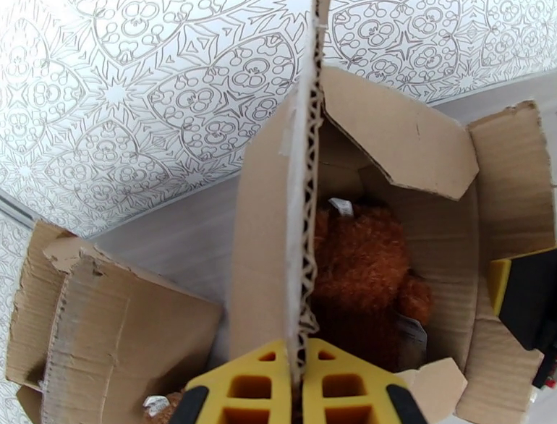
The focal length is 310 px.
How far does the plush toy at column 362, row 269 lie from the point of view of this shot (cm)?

21.9 cm.

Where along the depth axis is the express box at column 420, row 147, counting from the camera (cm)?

16.0 cm.

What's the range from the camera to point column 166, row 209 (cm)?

49.1 cm.

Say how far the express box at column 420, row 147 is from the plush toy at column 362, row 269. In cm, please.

10.1 cm.

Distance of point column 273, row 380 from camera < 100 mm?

Yep.

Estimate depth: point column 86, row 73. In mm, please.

277 mm.

